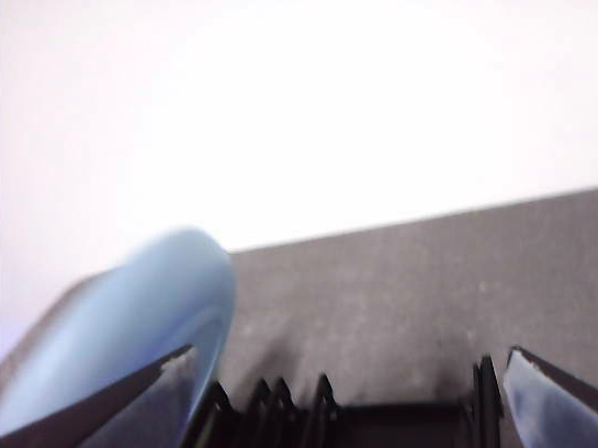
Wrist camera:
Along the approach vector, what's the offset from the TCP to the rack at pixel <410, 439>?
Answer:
29.3 cm
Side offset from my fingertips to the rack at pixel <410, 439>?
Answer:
6.0 cm right
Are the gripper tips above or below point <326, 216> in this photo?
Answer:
Below
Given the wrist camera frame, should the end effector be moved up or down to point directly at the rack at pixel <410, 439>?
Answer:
Down
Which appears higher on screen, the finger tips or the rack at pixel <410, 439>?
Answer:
The finger tips
